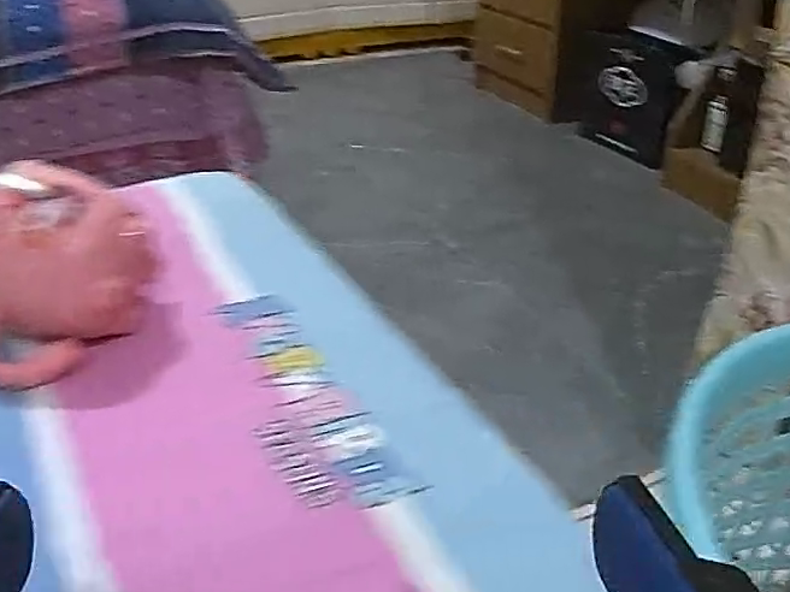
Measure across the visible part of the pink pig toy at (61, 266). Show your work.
Real size ≈ 9.1 cm
Opposite edges: (53, 166), (71, 369)
Size in the image = √((71 − 53)² + (369 − 166)²) = 204 px
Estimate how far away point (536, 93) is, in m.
2.006
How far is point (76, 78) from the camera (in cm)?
97.9
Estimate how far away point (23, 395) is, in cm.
30.8
